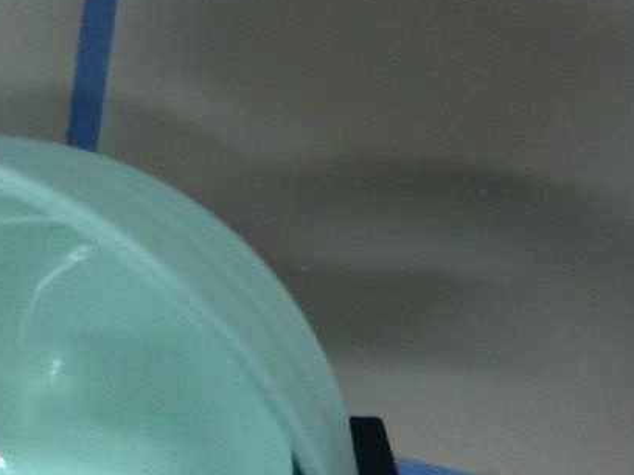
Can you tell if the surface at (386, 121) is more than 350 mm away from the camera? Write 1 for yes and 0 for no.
0
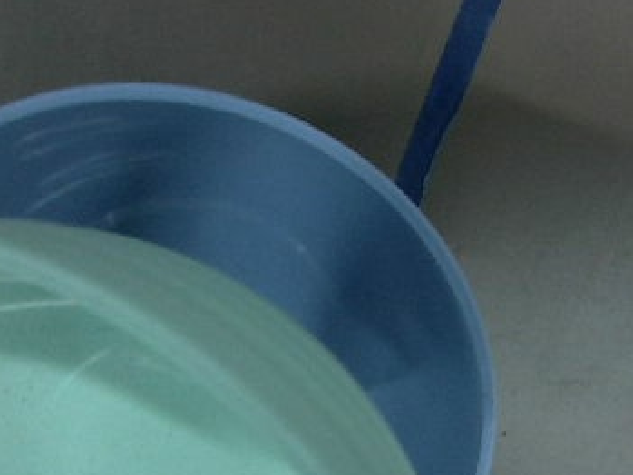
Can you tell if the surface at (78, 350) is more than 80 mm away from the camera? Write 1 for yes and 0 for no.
1
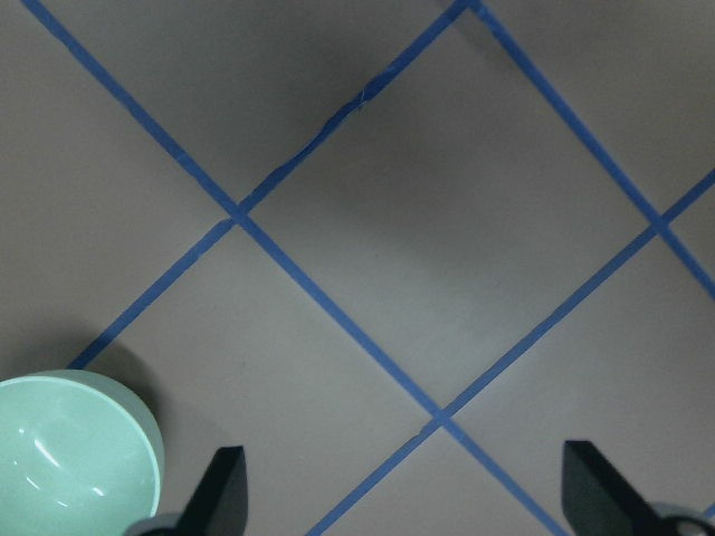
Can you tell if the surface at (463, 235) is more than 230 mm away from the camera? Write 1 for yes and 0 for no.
1
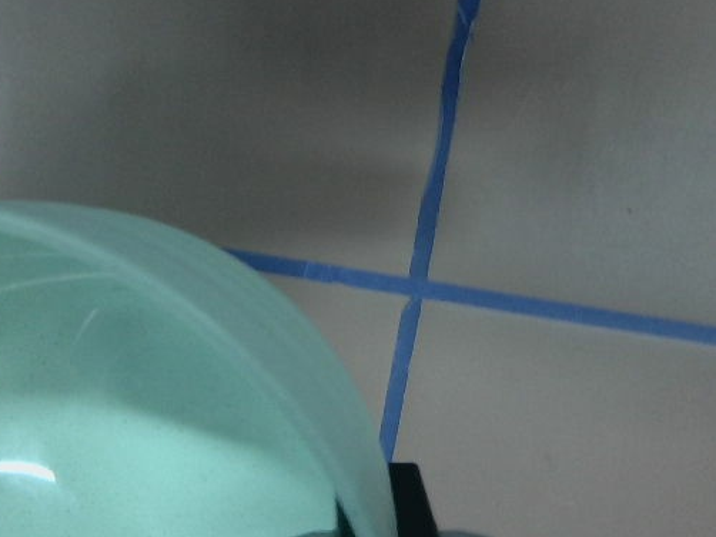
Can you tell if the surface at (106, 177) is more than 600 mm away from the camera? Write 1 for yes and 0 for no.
0
